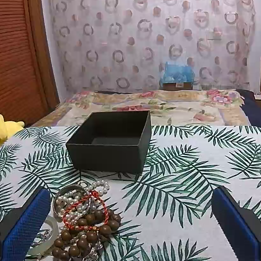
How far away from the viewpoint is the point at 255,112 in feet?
3.52

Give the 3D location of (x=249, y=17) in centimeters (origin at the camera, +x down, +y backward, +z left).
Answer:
(-121.4, -154.9, -125.9)

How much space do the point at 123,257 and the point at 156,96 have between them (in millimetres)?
1355

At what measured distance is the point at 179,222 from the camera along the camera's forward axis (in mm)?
226

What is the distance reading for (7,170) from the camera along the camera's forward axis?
367 mm

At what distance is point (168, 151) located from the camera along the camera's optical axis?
36.6 centimetres

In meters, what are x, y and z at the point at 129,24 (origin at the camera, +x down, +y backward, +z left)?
(-1.151, -1.921, 0.013)

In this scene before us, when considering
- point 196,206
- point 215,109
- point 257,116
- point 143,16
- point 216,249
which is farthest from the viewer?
point 143,16

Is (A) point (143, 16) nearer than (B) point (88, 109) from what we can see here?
No

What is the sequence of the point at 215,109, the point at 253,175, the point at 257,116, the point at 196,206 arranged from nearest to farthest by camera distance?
1. the point at 196,206
2. the point at 253,175
3. the point at 257,116
4. the point at 215,109

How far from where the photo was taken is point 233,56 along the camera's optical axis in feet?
5.90

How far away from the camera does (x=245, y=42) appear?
1.69 meters

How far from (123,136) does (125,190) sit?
156mm

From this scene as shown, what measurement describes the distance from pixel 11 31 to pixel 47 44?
4.171ft

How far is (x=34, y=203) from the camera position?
0.09m

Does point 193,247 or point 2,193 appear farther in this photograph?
point 2,193

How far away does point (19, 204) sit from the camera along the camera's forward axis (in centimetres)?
27.8

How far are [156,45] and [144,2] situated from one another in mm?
515

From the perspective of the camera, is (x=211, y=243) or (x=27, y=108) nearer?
(x=211, y=243)

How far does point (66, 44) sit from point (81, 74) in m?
0.44

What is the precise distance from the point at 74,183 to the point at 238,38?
2134 millimetres

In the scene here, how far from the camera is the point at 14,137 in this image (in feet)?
1.66

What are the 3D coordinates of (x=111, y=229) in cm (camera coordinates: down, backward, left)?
(12.0, -21.8, 2.3)
